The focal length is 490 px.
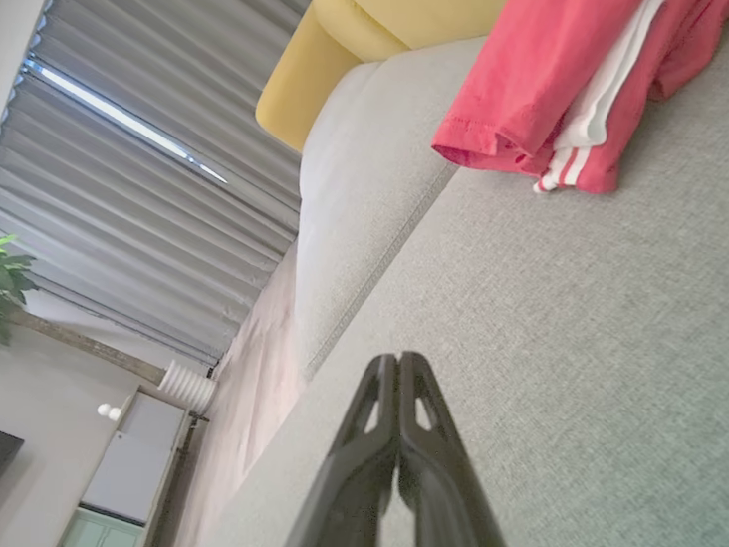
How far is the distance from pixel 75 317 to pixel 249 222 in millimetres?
1519

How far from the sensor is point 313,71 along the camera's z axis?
104.38 inches

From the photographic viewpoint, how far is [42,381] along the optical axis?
3135 millimetres

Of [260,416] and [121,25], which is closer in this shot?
[260,416]

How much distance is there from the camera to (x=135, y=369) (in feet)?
11.307

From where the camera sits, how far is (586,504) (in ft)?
0.486

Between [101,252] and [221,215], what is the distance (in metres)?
0.956

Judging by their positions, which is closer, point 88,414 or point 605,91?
point 605,91

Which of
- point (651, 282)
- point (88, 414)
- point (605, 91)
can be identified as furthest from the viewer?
point (88, 414)

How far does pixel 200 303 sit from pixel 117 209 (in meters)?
0.906

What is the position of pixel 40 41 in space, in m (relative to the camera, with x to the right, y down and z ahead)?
(-2.043, -1.459, 3.317)

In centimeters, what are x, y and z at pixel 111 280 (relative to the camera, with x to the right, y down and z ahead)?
(-196.4, 6.2, 392.1)

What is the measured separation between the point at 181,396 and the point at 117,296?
1.126 m

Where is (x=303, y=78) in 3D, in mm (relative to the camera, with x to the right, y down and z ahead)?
(-311, -997, 2666)

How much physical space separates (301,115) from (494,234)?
2624mm

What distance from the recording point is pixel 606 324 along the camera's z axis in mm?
180

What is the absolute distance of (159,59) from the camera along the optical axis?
11.195 ft

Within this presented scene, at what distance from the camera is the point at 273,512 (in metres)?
0.355

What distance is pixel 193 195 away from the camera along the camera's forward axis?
3.745 metres

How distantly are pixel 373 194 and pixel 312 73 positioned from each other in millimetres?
2188

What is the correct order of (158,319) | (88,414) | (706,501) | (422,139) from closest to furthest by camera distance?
(706,501)
(422,139)
(88,414)
(158,319)

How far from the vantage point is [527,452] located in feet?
0.584

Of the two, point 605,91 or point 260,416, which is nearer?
point 605,91
